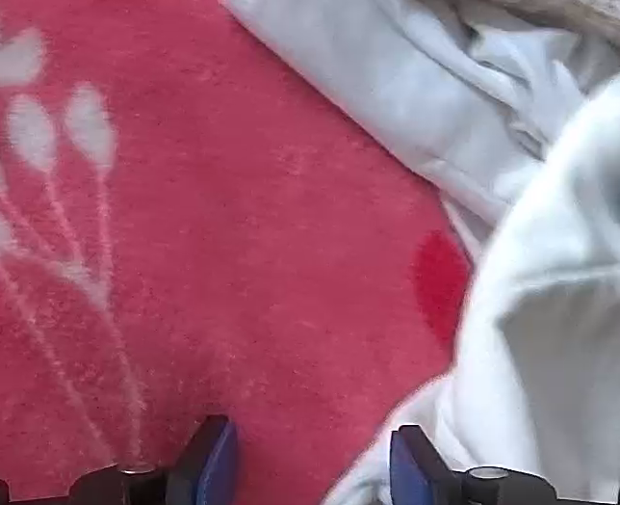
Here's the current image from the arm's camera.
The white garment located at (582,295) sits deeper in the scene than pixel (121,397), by 2.7 inches.
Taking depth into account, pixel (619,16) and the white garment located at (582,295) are 4.7 inches apart.
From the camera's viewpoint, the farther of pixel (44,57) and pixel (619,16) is pixel (619,16).
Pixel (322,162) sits 7.7 inches from the camera.
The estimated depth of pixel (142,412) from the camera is 5.7 inches.
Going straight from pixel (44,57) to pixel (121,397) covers 3.0 inches.
